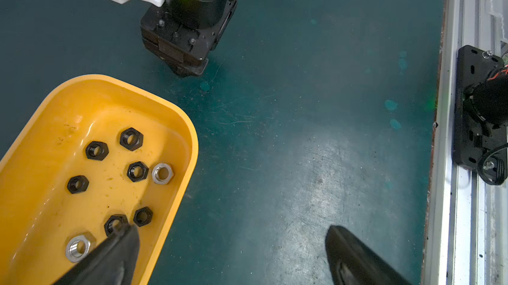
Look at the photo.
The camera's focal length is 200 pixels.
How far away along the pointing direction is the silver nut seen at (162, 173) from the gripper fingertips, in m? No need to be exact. ~0.13 meters
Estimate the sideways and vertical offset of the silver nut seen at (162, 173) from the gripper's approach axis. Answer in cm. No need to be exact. left: 9 centimeters; down: 8 centimeters
